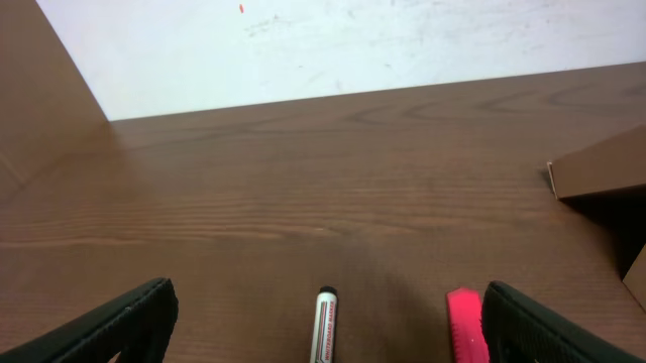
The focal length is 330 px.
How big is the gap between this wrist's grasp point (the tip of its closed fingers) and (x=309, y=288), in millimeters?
198

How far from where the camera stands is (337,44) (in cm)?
54.1

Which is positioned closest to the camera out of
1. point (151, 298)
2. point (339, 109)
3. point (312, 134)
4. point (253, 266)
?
point (151, 298)

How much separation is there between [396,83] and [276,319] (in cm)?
44.9

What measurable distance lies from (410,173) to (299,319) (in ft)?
0.69

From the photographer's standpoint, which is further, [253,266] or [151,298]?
[253,266]

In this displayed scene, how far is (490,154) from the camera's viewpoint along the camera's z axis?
0.39 meters

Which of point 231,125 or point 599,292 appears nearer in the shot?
point 599,292

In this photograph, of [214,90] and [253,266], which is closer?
[253,266]

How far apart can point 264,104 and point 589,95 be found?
1.694 feet

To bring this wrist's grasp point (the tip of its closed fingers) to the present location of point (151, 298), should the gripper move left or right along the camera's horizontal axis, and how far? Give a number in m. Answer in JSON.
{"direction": "left", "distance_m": 0.045}

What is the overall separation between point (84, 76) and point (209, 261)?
1.758 feet

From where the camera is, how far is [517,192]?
0.34 metres

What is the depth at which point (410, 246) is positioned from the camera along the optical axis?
304 millimetres

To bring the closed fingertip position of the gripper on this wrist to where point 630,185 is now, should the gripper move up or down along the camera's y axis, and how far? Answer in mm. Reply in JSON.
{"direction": "up", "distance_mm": 32}

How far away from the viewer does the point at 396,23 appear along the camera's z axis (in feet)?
1.68

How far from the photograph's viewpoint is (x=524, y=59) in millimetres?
528

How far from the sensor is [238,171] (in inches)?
17.61

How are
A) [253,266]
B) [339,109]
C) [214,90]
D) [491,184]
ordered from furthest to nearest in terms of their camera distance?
[214,90] → [339,109] → [491,184] → [253,266]

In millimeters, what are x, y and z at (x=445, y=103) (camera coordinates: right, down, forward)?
(187, -123, 509)

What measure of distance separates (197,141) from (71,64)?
0.31 metres

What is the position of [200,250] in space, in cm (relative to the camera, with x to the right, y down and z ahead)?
(-13.0, 7.1, 34.1)

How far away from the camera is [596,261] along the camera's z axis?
0.859 ft

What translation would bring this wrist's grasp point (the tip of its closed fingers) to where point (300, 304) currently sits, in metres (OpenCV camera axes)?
(-0.020, 0.068, 0.178)

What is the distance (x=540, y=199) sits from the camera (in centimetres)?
32.4

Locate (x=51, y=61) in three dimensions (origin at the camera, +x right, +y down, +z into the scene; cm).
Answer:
(-47.6, -21.2, 56.5)

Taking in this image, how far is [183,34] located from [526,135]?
552mm
